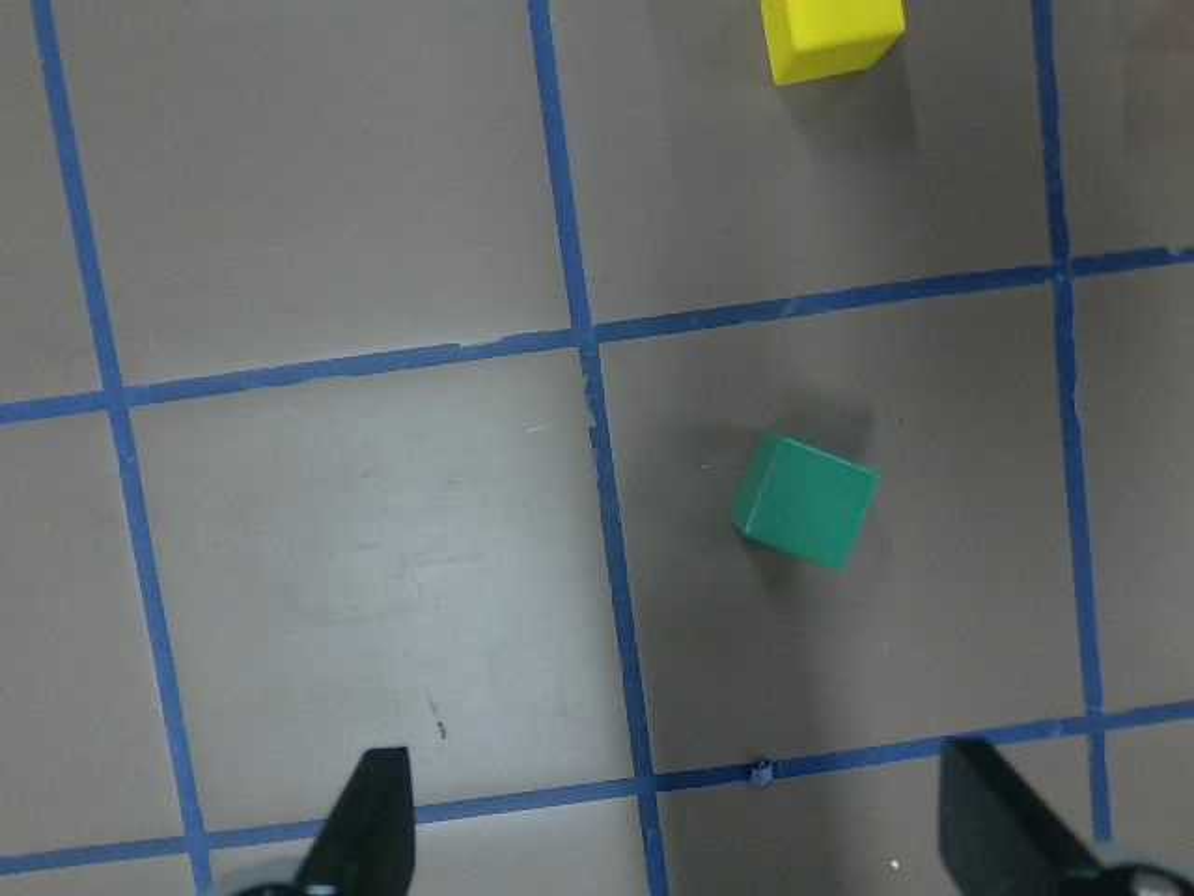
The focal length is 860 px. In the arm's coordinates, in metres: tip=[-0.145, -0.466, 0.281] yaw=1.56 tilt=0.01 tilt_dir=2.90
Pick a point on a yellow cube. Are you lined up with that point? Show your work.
Yellow cube: at (818, 38)
Going straight down, the gripper lands at: (625, 511)
Error right in the image ≈ 0.085 m
Error up in the image ≈ 0.216 m
Image right, in the arm's axes = (cos(yaw), sin(yaw)) = (cos(1.56), sin(1.56)) = (0.011, 1.000)
Image up, in the arm's axes = (-sin(yaw), cos(yaw)) = (-1.000, 0.011)
Move = error right × image right + error up × image up = 0.085 × (0.011, 1.000) + 0.216 × (-1.000, 0.011) = (-0.215, 0.087) m
Goal = tip + move = (-0.145, -0.466) + (-0.215, 0.087) = (-0.360, -0.379) m
Length of the move = √((-0.215)² + 0.087²) = 0.232 m
Lined up (within 0.02 m)? 0.232 ≥ 0.02, so no
